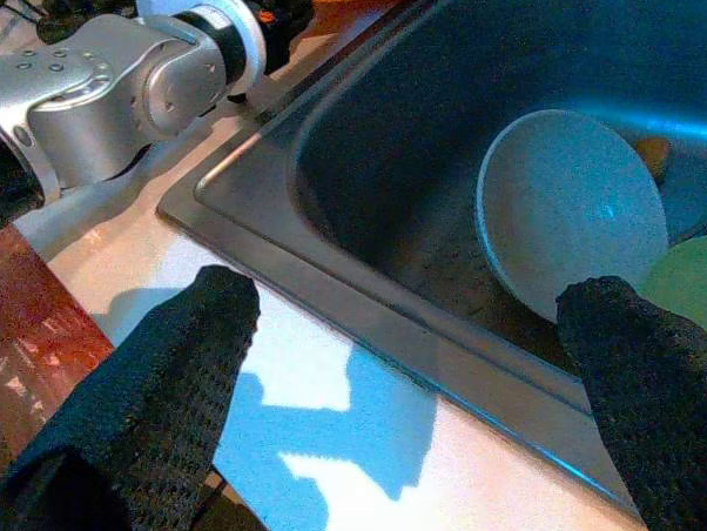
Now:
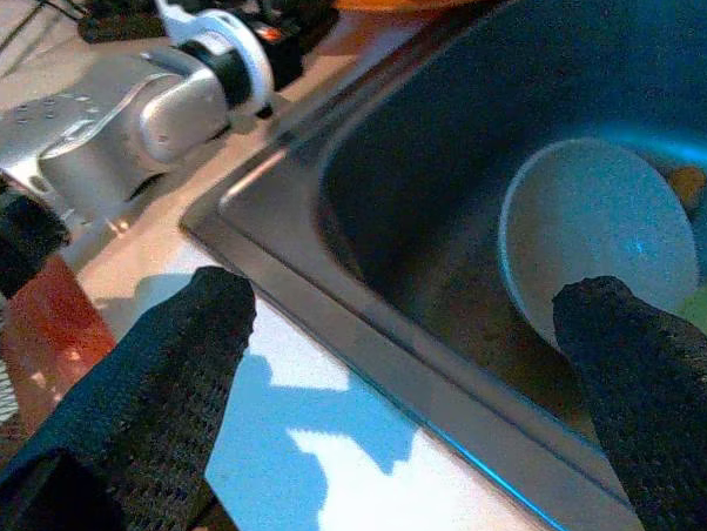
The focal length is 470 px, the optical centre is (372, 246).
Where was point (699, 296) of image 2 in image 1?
[670, 258]
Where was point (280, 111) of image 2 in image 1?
[253, 96]
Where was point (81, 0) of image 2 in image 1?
[39, 2]
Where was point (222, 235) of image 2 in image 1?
[201, 218]
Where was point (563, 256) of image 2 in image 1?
[539, 226]
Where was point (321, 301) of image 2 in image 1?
[305, 270]
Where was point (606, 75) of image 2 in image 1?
[571, 52]
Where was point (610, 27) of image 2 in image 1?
[571, 4]
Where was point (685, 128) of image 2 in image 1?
[648, 100]
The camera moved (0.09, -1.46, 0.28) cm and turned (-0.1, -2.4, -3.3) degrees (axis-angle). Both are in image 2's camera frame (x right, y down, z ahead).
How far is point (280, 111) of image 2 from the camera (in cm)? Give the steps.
Match in image 1: (253, 96)
Lens distortion: small
Corrected for the turn = (253, 96) rotated by (0.1, 2.4, 3.3) degrees = (282, 91)
Parallax in y = 91 - 111 = -20 px
Pixels from centre = 91 - 246 = -155 px
Depth = (focal length · move down - pixels from centre · move ahead) / parallax = (470 · (-1.46) - (-155) · 0.28) / (-20) = (-686.2 - (-43.4)) / (-20) = -642.8 / (-20) = 32.1 cm
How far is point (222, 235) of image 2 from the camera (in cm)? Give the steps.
Match in image 1: (201, 218)
Lens distortion: small
Corrected for the turn = (201, 218) rotated by (0.1, 2.4, 3.3) degrees = (225, 208)
Parallax in y = 208 - 235 = -27 px
Pixels from centre = 208 - 246 = -38 px
Depth = (focal length · move down - pixels from centre · move ahead) / parallax = (470 · (-1.46) - (-38) · 0.28) / (-27) = (-686.2 - (-10.64)) / (-27) = -675.56 / (-27) = 25.0 cm
